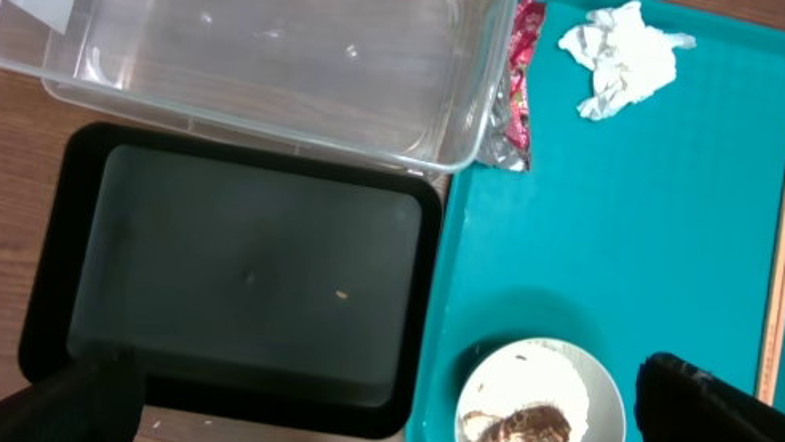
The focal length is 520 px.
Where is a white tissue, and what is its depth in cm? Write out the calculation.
Position in the image: (619, 47)
Opposite edges: (604, 10), (646, 96)
Span in pixels = √((646 − 604)² + (96 − 10)²) = 96 px
True span ≈ 7.6 cm
Depth = focal length × true span ÷ span in pixels = 520 × 7.6 ÷ 96 = 41.2 cm
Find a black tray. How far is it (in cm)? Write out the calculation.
Position in the image: (236, 260)
Opposite edges: (43, 248), (423, 316)
Span in pixels = √((423 − 43)² + (316 − 248)²) = 386 px
True span ≈ 27.6 cm
Depth = focal length × true span ÷ span in pixels = 520 × 27.6 ÷ 386 = 37.2 cm
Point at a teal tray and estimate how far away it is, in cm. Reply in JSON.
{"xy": [608, 246], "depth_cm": 41.8}
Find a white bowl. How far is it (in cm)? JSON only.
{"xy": [608, 436], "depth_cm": 37.4}
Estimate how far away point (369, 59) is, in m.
0.417
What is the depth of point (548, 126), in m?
0.422
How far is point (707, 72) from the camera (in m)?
0.436
